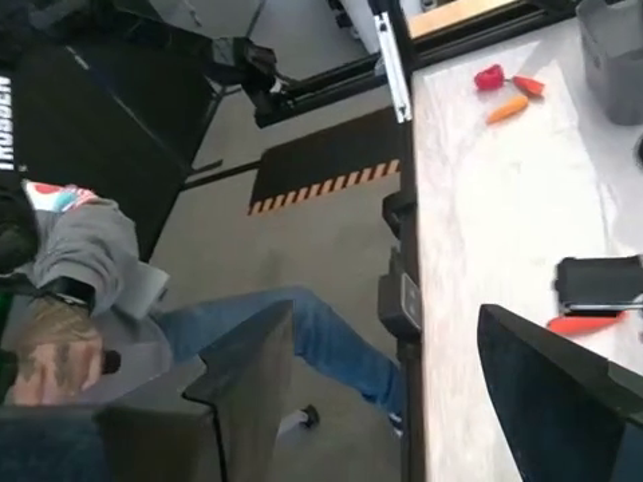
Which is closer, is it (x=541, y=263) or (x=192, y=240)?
(x=541, y=263)

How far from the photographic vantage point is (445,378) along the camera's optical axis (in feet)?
1.197

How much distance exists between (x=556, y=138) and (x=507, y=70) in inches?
6.35

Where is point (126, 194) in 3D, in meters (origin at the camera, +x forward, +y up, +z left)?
(2.236, 0.231, 0.969)

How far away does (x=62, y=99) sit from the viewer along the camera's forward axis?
79.06 inches

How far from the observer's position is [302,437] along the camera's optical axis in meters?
1.330

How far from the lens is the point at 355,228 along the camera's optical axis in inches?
67.58

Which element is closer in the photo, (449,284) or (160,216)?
(449,284)

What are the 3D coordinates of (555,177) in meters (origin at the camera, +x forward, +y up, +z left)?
(0.435, 0.066, -0.242)

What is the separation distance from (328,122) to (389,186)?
0.663 meters

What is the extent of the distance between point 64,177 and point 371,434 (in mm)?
1676

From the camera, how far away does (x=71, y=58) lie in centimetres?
208.7

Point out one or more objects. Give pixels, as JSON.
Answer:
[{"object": "person", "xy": [95, 268]}]

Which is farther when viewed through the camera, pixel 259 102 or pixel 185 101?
pixel 185 101

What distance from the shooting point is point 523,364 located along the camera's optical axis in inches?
3.18

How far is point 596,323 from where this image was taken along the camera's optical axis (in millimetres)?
330

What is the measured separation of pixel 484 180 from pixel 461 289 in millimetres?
142

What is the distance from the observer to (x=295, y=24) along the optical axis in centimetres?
299.4
